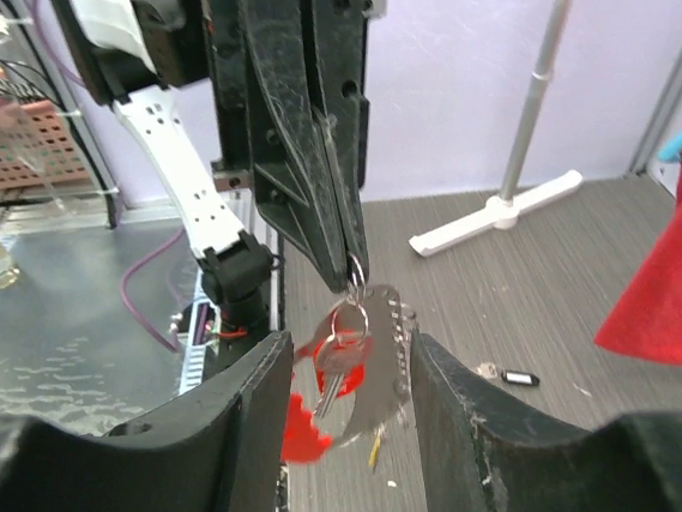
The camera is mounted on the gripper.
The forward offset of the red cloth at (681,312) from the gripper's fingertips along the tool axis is 17.0 centimeters.
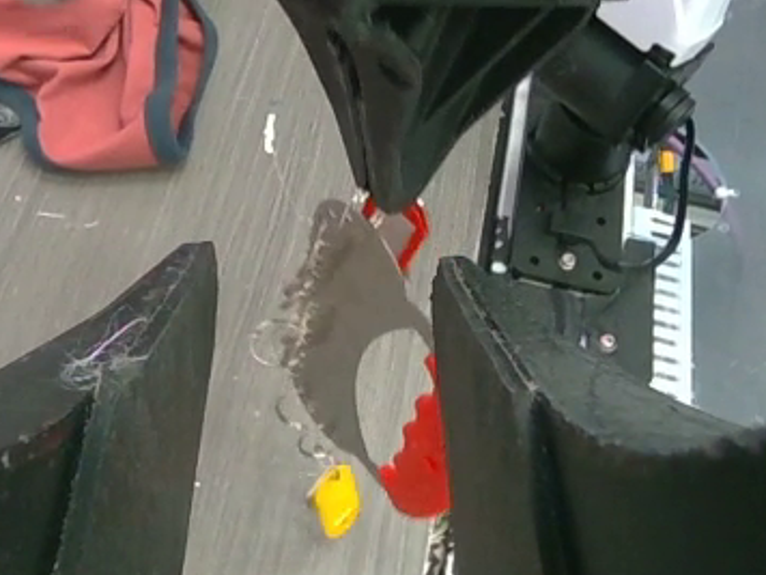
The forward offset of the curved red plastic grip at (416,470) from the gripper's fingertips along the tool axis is 1.9 centimeters.
